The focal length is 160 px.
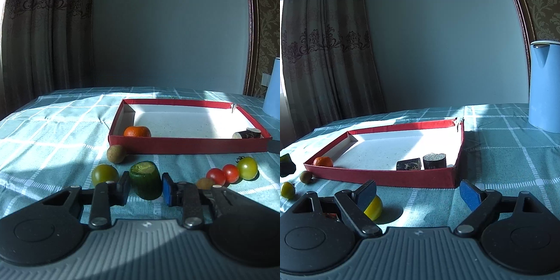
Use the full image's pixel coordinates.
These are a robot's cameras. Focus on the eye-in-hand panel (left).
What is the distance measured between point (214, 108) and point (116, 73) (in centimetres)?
104.8

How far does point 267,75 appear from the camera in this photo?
77.2cm

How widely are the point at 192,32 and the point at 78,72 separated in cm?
92.5

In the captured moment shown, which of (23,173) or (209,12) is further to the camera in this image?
(209,12)

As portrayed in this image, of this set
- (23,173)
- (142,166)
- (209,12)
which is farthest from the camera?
(209,12)

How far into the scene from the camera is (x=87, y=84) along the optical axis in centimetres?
127.6

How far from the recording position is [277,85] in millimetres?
387

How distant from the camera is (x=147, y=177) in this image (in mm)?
134

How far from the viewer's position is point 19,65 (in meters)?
0.652

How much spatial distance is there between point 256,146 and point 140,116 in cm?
26.6

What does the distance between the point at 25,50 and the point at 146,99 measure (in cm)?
81.7

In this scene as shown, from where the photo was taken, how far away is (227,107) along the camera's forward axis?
39.9 centimetres

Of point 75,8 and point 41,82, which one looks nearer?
point 41,82

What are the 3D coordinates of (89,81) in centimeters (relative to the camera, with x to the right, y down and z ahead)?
(-44.5, -50.7, 129.1)

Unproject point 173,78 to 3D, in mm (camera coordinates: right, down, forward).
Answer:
(250, -472, 1149)

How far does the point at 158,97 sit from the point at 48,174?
423 mm

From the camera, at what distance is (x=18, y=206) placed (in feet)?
0.488

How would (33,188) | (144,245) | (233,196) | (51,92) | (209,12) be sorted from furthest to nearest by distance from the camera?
(209,12) > (51,92) > (33,188) > (233,196) > (144,245)

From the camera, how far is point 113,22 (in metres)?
1.041

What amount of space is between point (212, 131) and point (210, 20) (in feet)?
3.446

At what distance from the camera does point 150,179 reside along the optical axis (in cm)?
13.4

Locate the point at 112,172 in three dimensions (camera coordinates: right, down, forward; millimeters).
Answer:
(-33, 38, 186)

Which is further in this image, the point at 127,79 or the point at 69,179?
the point at 127,79
